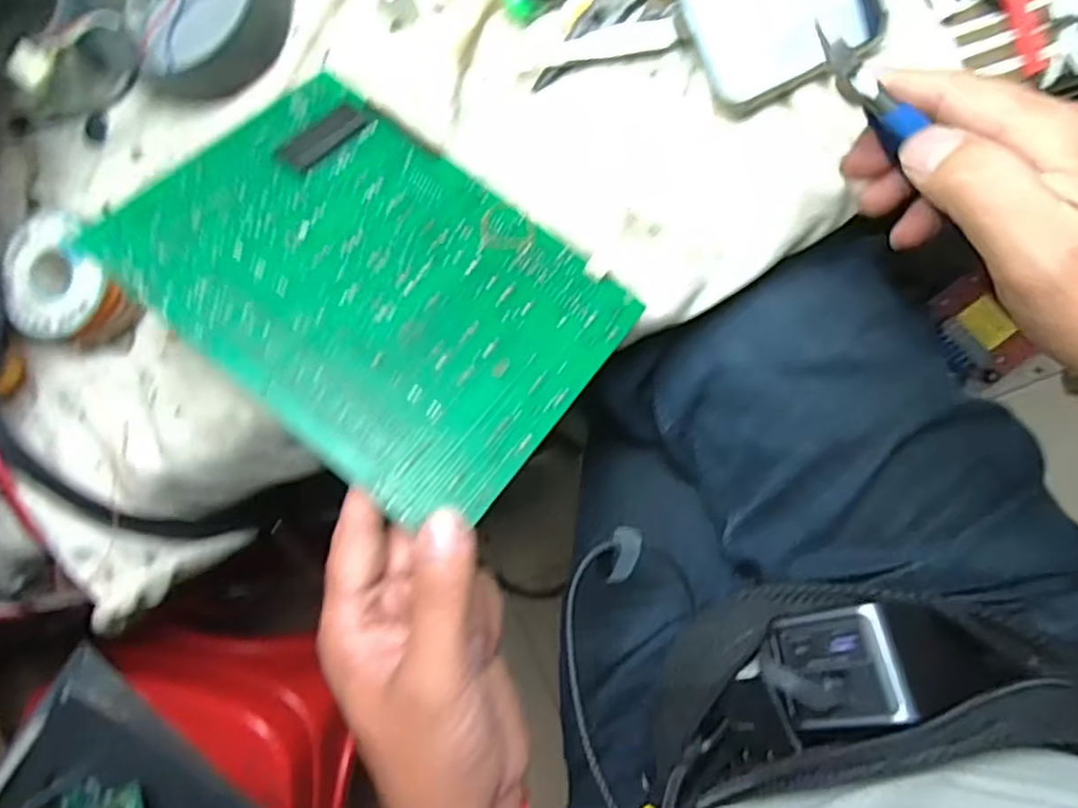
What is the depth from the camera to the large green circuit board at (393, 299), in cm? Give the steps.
Edges: (171, 169), (527, 461)
Physical size across the view ≈ 21.5 cm
Apparent size = √((527 − 171)² + (461 − 169)²) = 460 px
Focal length ≈ 670 px
Distance from the camera = focal length × physical size ÷ apparent size = 670 × 21.5 ÷ 460 = 31.3 cm
